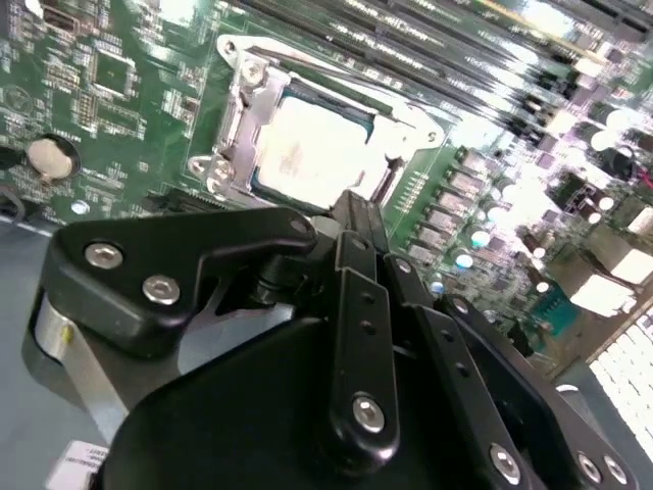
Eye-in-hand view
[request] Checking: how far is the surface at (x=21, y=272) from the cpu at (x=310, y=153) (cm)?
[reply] Estimated: 14 centimetres.
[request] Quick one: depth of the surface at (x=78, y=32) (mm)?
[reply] It's 166 millimetres away.
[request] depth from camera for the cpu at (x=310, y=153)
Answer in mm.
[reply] That's 179 millimetres.
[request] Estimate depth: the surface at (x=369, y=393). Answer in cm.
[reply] Approximately 7 centimetres.
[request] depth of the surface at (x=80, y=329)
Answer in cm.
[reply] 7 centimetres, roughly.
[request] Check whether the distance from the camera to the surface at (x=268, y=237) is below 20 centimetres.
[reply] yes
